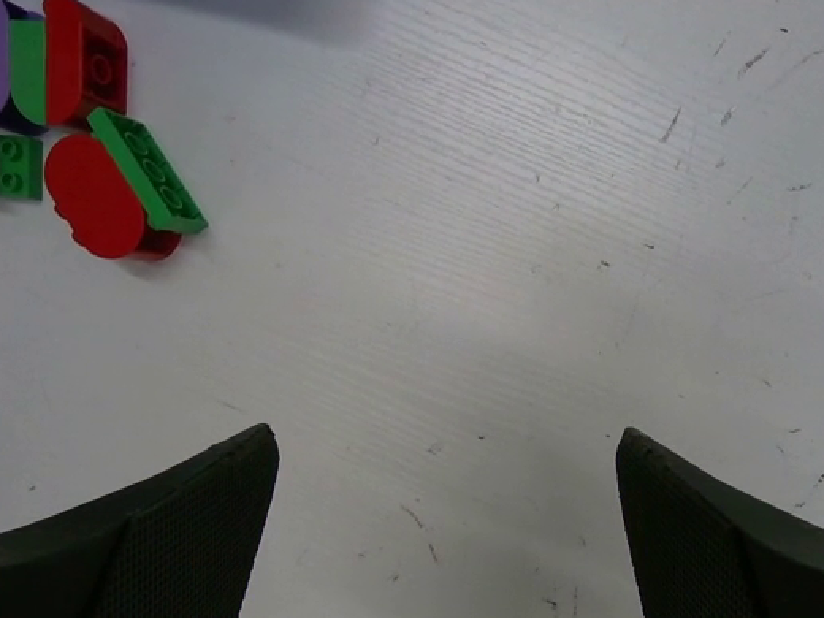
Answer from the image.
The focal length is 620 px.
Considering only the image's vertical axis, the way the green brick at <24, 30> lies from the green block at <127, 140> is up.
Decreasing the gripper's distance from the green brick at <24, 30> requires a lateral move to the left.
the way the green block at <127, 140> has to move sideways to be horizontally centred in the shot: right.
